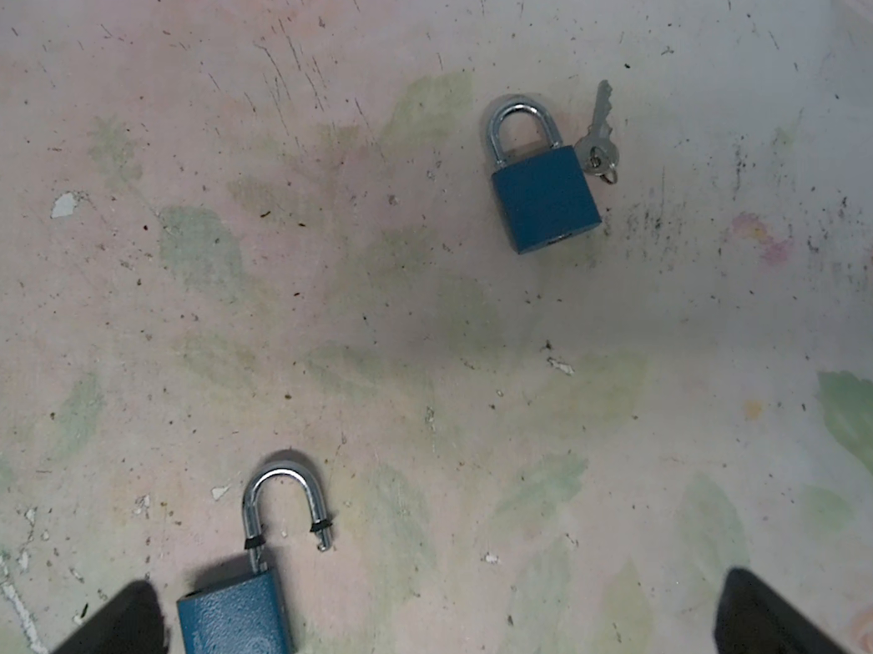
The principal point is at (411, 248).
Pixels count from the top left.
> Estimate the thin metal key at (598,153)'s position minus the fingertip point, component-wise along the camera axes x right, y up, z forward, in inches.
(3.0, 4.1, 6.3)
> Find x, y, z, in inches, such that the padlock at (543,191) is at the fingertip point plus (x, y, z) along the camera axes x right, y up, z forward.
(1.9, 3.4, 5.7)
